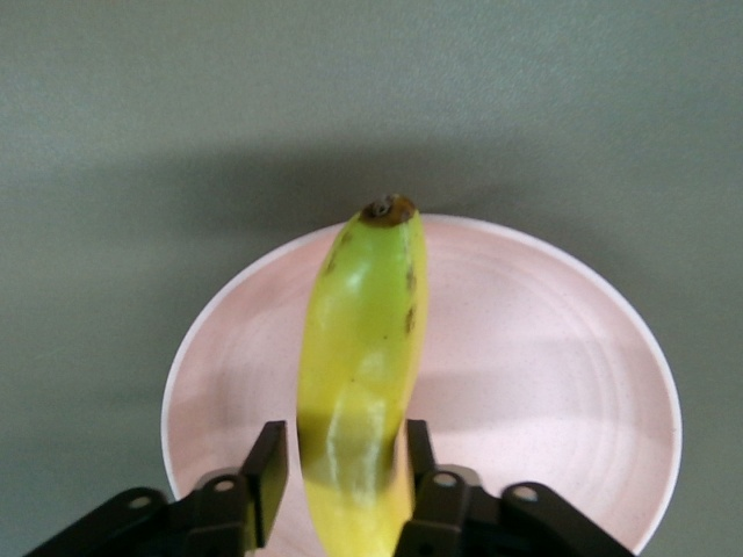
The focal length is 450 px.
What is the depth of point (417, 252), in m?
0.136
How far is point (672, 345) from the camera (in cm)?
18.1
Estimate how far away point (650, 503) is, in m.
0.169
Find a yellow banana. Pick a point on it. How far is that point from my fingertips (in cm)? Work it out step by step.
Where the fingertips would meet: at (344, 443), depth ≈ 16.4 cm
Yellow banana: at (362, 342), depth ≈ 13.5 cm
Ahead = object depth - fingertip depth = 13.5 - 16.4 = -2.9 cm
Right of the fingertips ≈ 0.7 cm
Down from the fingertips ≈ -4.1 cm
Straight-line distance = √(ahead² + right² + down²) = √((-2.9)² + 0.7² + (-4.1)²) = 5.1 cm
